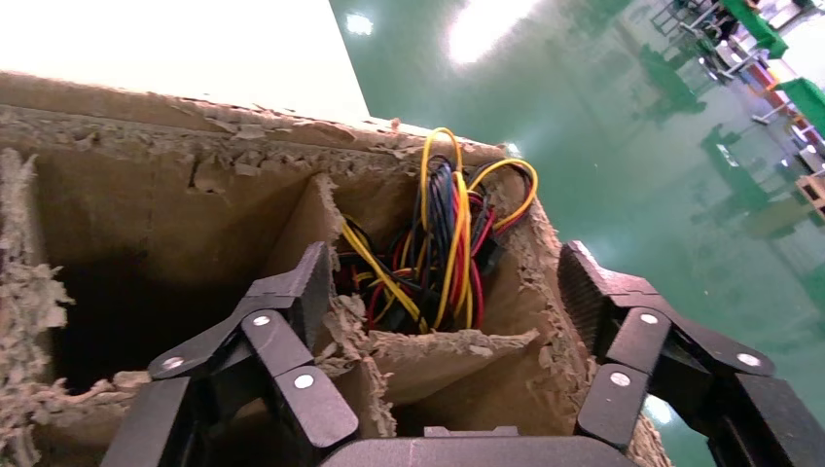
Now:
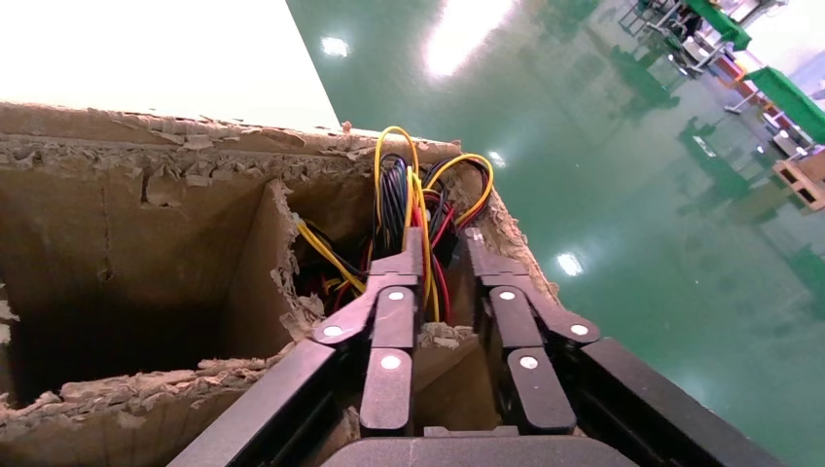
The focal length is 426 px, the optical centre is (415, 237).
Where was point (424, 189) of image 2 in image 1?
[467, 193]
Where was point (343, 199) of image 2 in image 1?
[383, 196]
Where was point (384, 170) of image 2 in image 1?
[430, 172]
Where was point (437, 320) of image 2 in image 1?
[469, 327]
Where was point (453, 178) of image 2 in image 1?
[495, 182]
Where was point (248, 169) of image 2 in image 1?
[296, 162]
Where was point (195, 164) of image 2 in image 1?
[245, 154]
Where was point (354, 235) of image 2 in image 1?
[388, 231]
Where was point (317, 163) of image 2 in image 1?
[364, 160]
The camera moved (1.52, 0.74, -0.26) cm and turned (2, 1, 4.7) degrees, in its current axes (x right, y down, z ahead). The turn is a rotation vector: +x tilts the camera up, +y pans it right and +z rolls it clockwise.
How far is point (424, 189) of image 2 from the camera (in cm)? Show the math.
Match in image 1: (467, 193)
Lens distortion: small
With the camera's turn undone = (467, 193) rotated by (-2, -1, -4.7) degrees = (456, 204)
Disparity in x = 456 - 424 = 32 px
Pixels from centre = 456 - 415 = 41 px
Depth = (focal length * move right - pixels from centre * move ahead) / disparity = (426 * 1.52 - 41 * (-0.26)) / 32 = (647.52 - (-10.66)) / 32 = 658.18 / 32 = 20.6 cm
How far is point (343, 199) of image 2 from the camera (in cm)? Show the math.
Match in image 1: (383, 196)
Lens distortion: small
With the camera's turn undone = (383, 196) rotated by (-2, -1, -4.7) degrees = (373, 214)
Disparity in x = 373 - 343 = 30 px
Pixels from centre = 373 - 415 = -42 px
Depth = (focal length * move right - pixels from centre * move ahead) / disparity = (426 * 1.52 - (-42) * (-0.26)) / 30 = (647.52 - 10.92) / 30 = 636.6 / 30 = 21.2 cm
